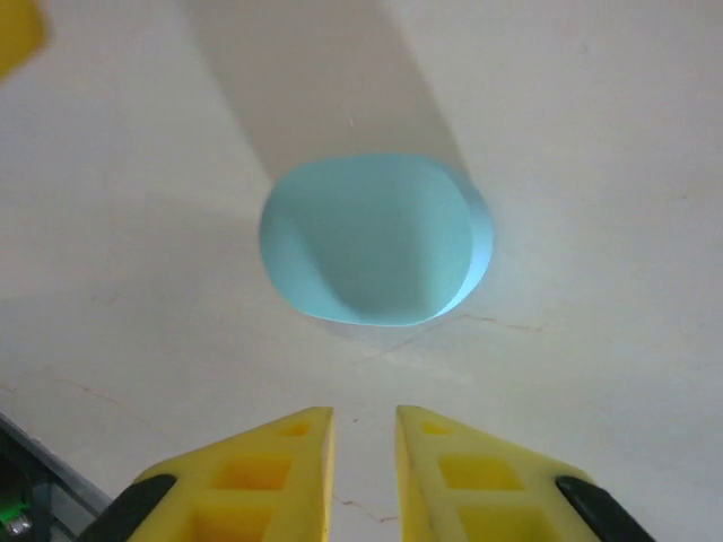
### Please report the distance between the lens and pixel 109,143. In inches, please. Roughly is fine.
Approx. 7 in.

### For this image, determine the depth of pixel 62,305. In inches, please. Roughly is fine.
Approx. 9 in.

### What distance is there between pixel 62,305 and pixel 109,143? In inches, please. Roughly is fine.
Approx. 4 in.

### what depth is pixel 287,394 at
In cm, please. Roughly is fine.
Approx. 15 cm.

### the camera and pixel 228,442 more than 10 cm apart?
No.

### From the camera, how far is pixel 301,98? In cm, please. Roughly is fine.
Approx. 14 cm.

